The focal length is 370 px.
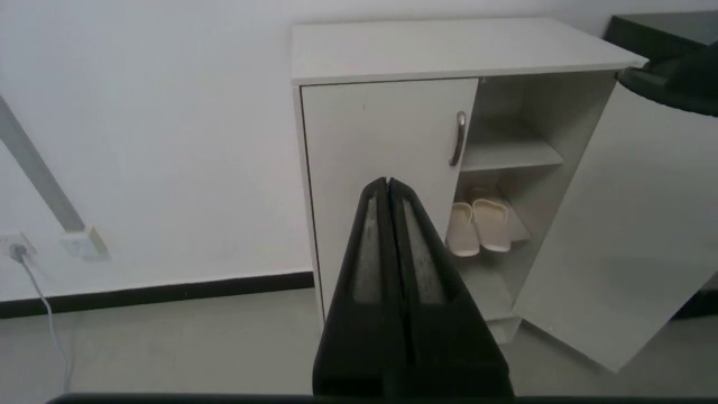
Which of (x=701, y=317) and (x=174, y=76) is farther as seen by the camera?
(x=701, y=317)

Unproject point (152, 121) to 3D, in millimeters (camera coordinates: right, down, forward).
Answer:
(-382, -155, 673)

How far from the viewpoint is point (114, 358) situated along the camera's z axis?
878 millimetres

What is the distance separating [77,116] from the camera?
0.648m

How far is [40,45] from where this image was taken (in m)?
0.572

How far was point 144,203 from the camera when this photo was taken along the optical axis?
2.577 ft

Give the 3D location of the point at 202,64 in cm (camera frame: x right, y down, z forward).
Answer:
(-26.7, -24.1, 62.4)

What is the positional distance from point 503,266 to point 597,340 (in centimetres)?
24.1

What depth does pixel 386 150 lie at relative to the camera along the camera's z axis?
483mm

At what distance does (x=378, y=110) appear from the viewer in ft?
1.455

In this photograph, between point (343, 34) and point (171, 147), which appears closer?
point (343, 34)

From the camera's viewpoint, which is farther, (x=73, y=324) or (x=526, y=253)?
(x=73, y=324)

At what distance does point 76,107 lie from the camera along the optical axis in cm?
63.8

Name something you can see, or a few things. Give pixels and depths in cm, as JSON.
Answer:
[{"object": "pale slippers", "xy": [482, 225], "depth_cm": 76.6}]

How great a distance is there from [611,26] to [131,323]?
1262 millimetres

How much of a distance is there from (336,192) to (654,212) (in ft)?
1.571

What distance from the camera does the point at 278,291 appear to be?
1016mm

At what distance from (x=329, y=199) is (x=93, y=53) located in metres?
0.462
